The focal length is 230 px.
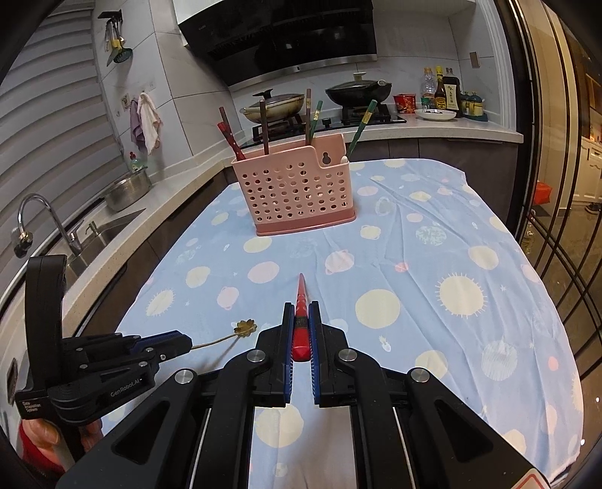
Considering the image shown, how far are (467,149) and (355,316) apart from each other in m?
0.88

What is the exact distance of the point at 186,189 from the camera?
27.61 inches

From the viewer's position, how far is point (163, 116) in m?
0.79

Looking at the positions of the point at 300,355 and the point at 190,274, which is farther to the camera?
the point at 190,274

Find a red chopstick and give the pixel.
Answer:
[301, 296]

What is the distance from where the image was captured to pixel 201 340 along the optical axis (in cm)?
26.8

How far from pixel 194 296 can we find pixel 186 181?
0.60 meters

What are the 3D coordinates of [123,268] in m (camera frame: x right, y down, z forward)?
(-0.448, 0.038, 0.460)

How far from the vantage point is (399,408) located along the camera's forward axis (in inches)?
2.32

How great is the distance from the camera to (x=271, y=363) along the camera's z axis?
76mm

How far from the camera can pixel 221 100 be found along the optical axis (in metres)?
1.10

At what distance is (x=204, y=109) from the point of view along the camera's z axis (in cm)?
96.6

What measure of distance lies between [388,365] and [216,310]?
0.762ft

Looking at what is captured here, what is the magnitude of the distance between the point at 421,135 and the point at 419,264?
676 millimetres

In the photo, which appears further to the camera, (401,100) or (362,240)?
(401,100)

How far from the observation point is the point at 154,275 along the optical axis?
416 millimetres

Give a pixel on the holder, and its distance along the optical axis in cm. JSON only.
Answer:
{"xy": [297, 190], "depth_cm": 37.5}

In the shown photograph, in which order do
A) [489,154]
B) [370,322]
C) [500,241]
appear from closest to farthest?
[370,322]
[500,241]
[489,154]

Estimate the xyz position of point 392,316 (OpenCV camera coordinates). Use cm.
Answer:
(10.0, 7.1, 23.9)
